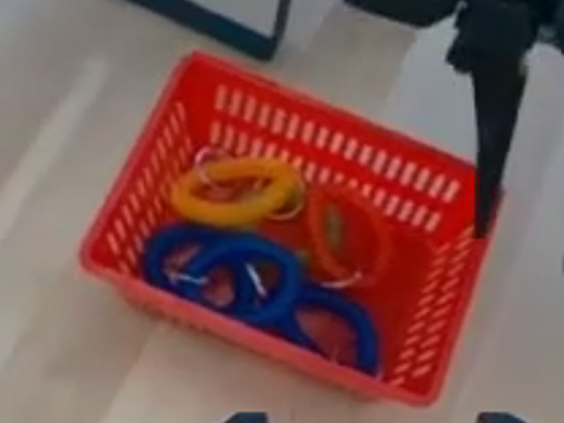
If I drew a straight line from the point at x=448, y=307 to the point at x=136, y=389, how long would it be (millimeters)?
140 mm
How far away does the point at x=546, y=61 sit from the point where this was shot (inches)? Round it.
19 in
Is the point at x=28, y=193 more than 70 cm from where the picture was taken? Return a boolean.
false
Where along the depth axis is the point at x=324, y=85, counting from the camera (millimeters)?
465 mm
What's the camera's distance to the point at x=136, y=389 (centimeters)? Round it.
38 cm
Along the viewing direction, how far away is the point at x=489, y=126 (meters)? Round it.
0.33 m
